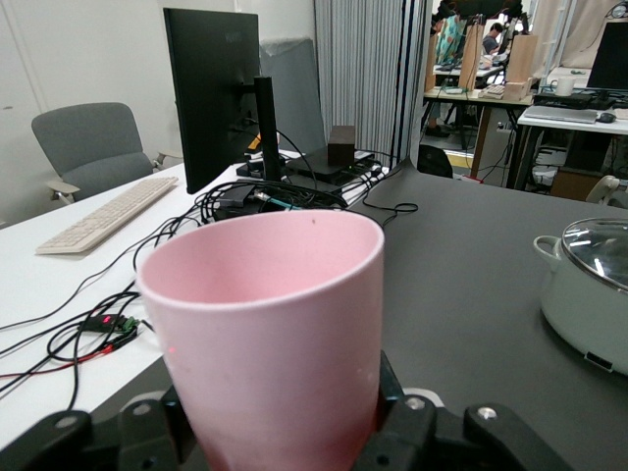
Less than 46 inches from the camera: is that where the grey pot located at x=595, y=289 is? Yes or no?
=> Yes
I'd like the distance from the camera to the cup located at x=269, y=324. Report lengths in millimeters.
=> About 78 millimeters
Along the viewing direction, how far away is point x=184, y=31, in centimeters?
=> About 63.8 centimeters
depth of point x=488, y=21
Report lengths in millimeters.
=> About 2430 millimeters
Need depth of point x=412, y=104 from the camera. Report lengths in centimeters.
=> About 114.9 centimeters
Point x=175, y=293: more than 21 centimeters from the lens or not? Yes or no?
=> No
